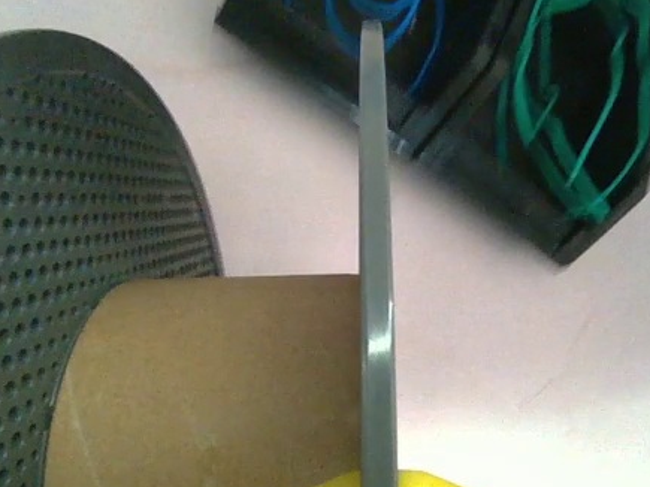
The spot at pixel (x=90, y=339) or the spot at pixel (x=199, y=254), farther from camera? Answer in a sentence.
Answer:
Checking the spot at pixel (x=90, y=339) against the spot at pixel (x=199, y=254), the farther from the camera turns out to be the spot at pixel (x=199, y=254).
Give the 3D distance separating the spot at pixel (x=505, y=262) and the spot at pixel (x=90, y=339). In millimeters, please. Answer in a sentence.
Answer:
The spot at pixel (x=505, y=262) and the spot at pixel (x=90, y=339) are 283 millimetres apart.
The spot at pixel (x=432, y=393): more than 580 millimetres from the lens or not?
Answer:
no
Q: distance between the spot at pixel (x=199, y=254) and the spot at pixel (x=289, y=260) (millimeters)? Answer in a sentence.
Answer:
The real-world distance between the spot at pixel (x=199, y=254) and the spot at pixel (x=289, y=260) is approximately 96 millimetres.
